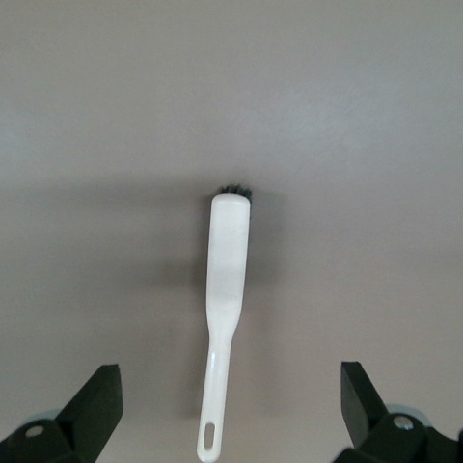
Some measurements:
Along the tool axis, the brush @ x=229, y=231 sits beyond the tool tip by 21.6 cm.
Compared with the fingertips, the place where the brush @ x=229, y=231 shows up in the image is higher.
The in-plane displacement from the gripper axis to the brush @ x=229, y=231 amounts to 1.4 cm to the left and 3.7 cm up.
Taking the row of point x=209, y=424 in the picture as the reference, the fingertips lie above it.
